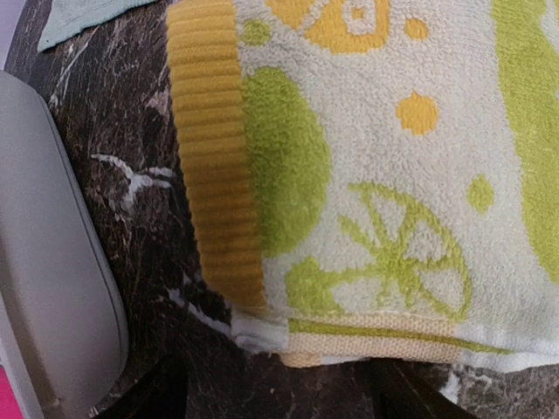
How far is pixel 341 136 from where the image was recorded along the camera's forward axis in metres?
0.075

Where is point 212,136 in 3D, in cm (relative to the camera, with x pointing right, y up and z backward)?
(-1.6, 2.0, -7.9)

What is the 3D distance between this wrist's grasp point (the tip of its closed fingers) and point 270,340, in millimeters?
13

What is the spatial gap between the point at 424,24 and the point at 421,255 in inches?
2.46

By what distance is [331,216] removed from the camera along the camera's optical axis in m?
0.078

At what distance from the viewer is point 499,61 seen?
0.057 m

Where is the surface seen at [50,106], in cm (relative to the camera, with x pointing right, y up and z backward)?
(-17.1, 8.0, -17.8)

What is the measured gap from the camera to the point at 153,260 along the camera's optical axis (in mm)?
134

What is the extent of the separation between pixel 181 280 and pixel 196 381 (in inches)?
2.12

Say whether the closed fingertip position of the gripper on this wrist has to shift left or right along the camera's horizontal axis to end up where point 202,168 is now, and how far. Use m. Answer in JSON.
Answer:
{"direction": "left", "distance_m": 0.022}

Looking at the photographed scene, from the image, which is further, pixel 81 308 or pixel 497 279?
pixel 81 308

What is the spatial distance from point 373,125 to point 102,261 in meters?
0.137

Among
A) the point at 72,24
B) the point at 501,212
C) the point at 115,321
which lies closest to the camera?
the point at 501,212

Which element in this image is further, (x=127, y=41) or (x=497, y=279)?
(x=127, y=41)

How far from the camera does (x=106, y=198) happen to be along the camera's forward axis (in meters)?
0.147

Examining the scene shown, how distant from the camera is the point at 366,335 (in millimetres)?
80

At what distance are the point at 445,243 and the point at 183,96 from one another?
0.080m

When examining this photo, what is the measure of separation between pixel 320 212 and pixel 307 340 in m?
0.041

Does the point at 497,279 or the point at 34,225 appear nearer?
the point at 497,279

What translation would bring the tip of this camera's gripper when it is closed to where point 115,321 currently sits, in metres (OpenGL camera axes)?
(-0.078, 0.000, -0.033)

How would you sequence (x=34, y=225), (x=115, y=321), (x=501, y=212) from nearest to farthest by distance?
(x=501, y=212)
(x=34, y=225)
(x=115, y=321)

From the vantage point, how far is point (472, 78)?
6.1 centimetres

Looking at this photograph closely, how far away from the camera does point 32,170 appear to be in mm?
114

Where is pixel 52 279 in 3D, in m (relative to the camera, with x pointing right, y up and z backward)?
(-0.089, -0.028, -0.097)

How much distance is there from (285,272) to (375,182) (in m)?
0.035

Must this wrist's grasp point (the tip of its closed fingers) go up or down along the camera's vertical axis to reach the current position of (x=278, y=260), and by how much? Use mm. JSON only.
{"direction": "up", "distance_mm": 40}

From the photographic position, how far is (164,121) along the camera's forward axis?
0.417 ft
